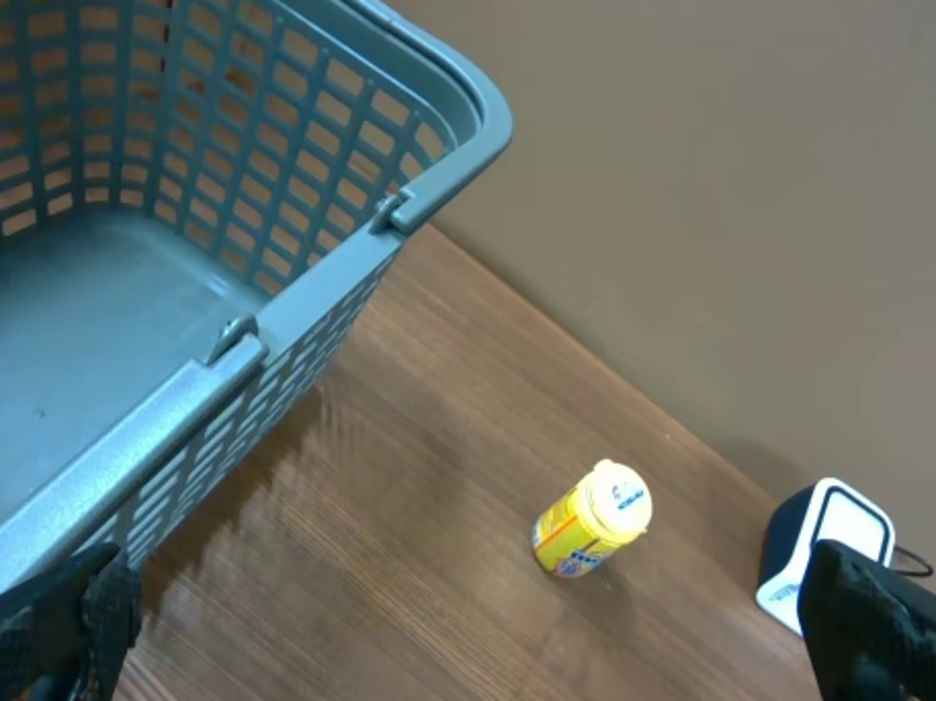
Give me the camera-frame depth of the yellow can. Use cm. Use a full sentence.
The yellow can has a depth from the camera of 47.1cm.
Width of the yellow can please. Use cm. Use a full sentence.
The width across the yellow can works out to 5.2cm.
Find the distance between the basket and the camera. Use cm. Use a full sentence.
Seen from the camera, the basket lies at a depth of 50.4cm.
